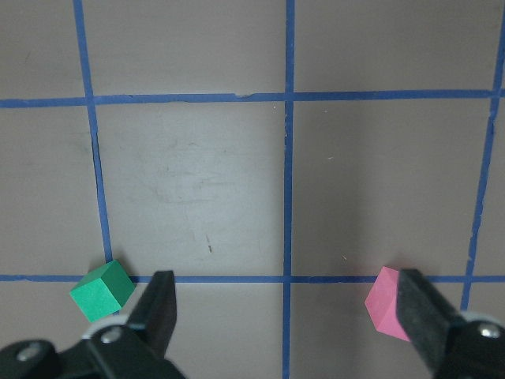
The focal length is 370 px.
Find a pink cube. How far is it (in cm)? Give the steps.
Location: (381, 299)
Edge pixels: (379, 272), (389, 335)
Size in pixels = √((389 - 379)² + (335 - 272)²) = 64 px
Physical size ≈ 7.9 cm
Depth = focal length · physical size / size in pixels = 370 · 7.9 / 64 = 45.7 cm
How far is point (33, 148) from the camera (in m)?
0.457
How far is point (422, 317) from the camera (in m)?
0.121
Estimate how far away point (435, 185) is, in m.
0.454
